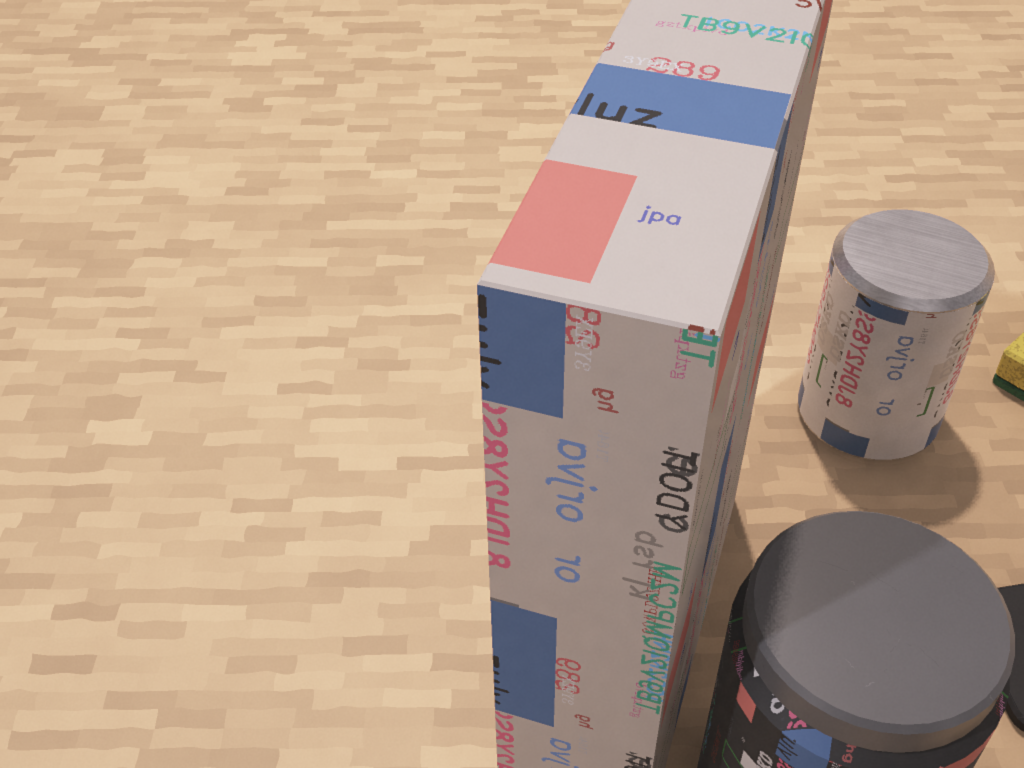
Which is the far one, the can at (892,332) or the spot at (798,724)?

the can at (892,332)

depth from camera for the jar at (860,652)
[cm] Roughly is fine.

about 36 cm

Estimate depth: the spot at (95,212). [cm] Roughly is fine.

about 76 cm

how far away is the can at (892,332) from the spot at (985,707)
[cm] Roughly is fine.

about 23 cm

Between the spot at (834,439) and the spot at (725,452), what's closest to the camera?

the spot at (725,452)

Which sits further from the lens, the spot at (655,720) or the spot at (710,625)?

the spot at (710,625)

distance camera the spot at (985,707)
[cm] Roughly is fine.

about 35 cm

How far would I have to move to get from the jar at (860,652) to the spot at (710,625) in a straight line? [cm] Roughly is fine.

about 18 cm

